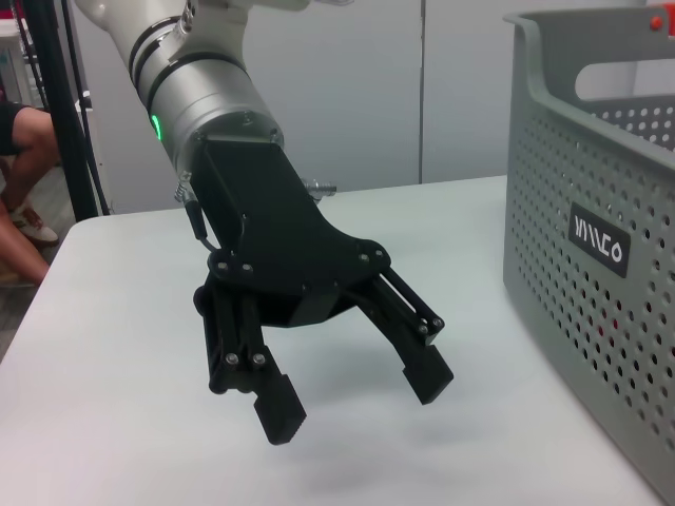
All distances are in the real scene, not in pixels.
How long would a straight line from point (584,469) to point (583,89) be?
0.560 m

How much extra distance from the camera does point (90,294) have compared with point (503,409)?
0.146 m

Is point (172,387) more in the foreground than point (330,122)?
Yes

depth from camera for point (641,101)
0.481 m

Tell me the distance from the viewpoint to point (583,89).
0.761 m

Kindly provide the distance between point (90,294) and point (330,122).
0.374 m

How far would I have to move to get from point (503,409) to point (172,387) in a straight line?
0.200 m

